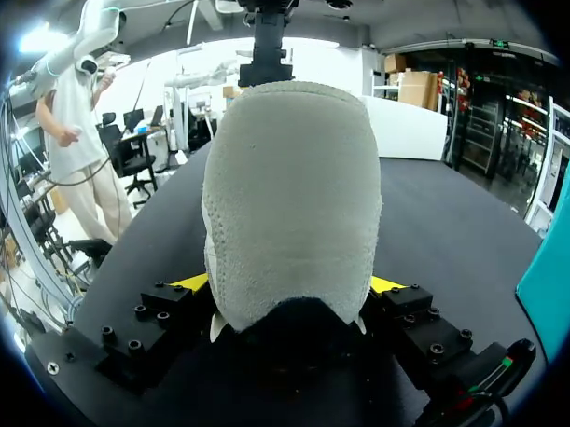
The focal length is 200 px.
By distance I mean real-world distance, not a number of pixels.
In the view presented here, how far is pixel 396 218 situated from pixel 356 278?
0.574ft

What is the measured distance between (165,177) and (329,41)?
14.601 ft

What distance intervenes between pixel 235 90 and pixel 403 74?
11.319 ft

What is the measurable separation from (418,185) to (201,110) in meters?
4.556

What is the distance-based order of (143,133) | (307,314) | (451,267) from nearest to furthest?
(307,314), (451,267), (143,133)

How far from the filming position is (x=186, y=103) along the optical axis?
1.735 m

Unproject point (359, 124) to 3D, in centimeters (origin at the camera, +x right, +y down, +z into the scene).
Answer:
(2.6, -3.1, 6.0)

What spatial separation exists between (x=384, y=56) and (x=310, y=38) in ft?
6.660

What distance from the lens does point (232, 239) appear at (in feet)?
0.204

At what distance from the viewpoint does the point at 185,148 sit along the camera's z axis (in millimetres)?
1884

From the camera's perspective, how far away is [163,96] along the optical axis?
4.922ft

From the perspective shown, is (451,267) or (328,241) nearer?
(328,241)

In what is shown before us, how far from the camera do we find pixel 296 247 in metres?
0.061

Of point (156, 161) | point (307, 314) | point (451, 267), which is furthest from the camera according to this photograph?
point (156, 161)

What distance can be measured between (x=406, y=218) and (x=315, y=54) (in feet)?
15.599

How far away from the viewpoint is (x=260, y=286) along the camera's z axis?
6.2 centimetres

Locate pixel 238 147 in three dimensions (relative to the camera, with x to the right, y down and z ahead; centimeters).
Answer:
(-1.5, -2.1, 5.9)

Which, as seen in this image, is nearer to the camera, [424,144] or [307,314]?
[307,314]

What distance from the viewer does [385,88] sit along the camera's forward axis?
3435mm

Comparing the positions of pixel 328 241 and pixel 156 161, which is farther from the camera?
pixel 156 161

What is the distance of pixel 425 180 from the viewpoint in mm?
313

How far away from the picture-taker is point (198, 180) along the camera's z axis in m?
0.306

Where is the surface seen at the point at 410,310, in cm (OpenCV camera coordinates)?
(5.1, 4.1, 6.2)
